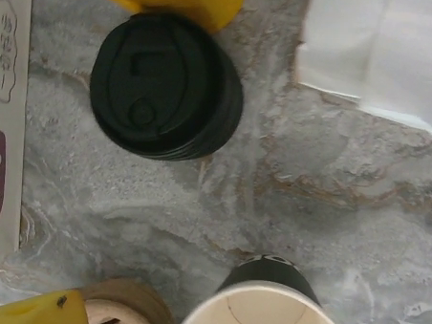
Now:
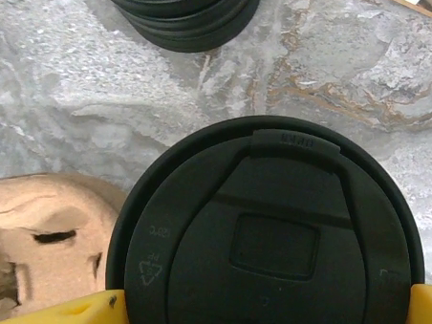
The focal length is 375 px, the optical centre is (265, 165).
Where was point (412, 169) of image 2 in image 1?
[375, 239]
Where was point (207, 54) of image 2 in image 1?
[203, 161]
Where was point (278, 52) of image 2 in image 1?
[259, 153]
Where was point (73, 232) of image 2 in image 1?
[117, 319]
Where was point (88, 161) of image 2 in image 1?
[121, 252]
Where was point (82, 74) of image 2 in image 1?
[108, 185]
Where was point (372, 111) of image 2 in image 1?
[339, 195]
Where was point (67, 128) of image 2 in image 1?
[102, 229]
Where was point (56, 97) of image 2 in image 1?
[91, 205]
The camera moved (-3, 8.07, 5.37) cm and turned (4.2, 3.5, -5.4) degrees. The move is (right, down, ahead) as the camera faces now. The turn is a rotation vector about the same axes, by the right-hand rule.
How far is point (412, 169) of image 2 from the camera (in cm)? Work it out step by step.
Same point in image 1: (375, 239)
Lens distortion: small
With the camera's turn undone = (375, 239) rotated by (-4.2, -3.5, 5.4) degrees = (344, 276)
Shift in y = 276 - 169 = 107 px
Pixels from centre = 276 - 165 = 111 px
Depth = (focal length × move down - pixels from centre × move ahead) / shift = (375 × 8.07 - 111 × 5.37) / 107 = (3026.25 - 596.07) / 107 = 2430.18 / 107 = 22.7 cm
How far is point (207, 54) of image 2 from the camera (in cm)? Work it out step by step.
Same point in image 1: (203, 161)
Lens distortion: small
With the camera's turn undone = (203, 161) rotated by (-4.2, -3.5, 5.4) degrees = (178, 182)
Shift in y = 182 - 54 = 128 px
Pixels from centre = 182 - 165 = 17 px
Depth = (focal length × move down - pixels from centre × move ahead) / shift = (375 × 8.07 - 17 × 5.37) / 128 = (3026.25 - 91.29) / 128 = 2934.96 / 128 = 22.9 cm
